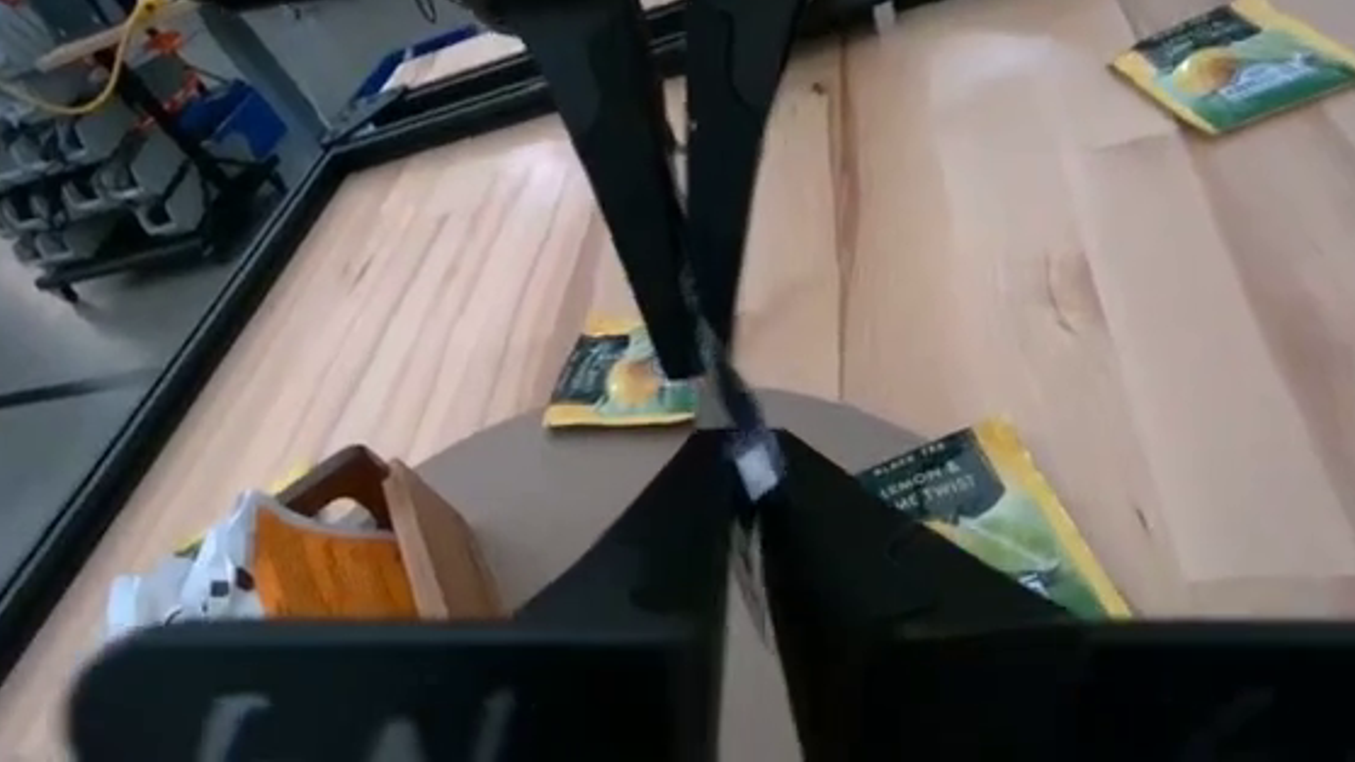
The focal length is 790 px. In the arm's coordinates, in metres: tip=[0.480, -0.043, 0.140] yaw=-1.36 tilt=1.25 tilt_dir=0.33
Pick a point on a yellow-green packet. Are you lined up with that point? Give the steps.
Yellow-green packet: pixel (615, 394)
Going straight down, the gripper lands: below the image
Offset right in the image ≈ -0.082 m
Offset up in the image ≈ 0.162 m
Image right, in the arm's axes = (cos(yaw), sin(yaw)) = (cos(-1.36), sin(-1.36)) = (0.209, -0.978)
Image up, in the arm's axes = (-sin(yaw), cos(yaw)) = (0.978, 0.209)
Move = offset right × image right + offset up × image up = -0.082 × (0.209, -0.978) + 0.162 × (0.978, 0.209) = (0.141, 0.114) m
New position = tip + move = (0.480, -0.043) + (0.141, 0.114) = (0.621, 0.071) m
Distance to move = √(0.141² + 0.114²) = 0.181 m
Lined up (within 0.02 m)? 0.181 ≥ 0.02, so no
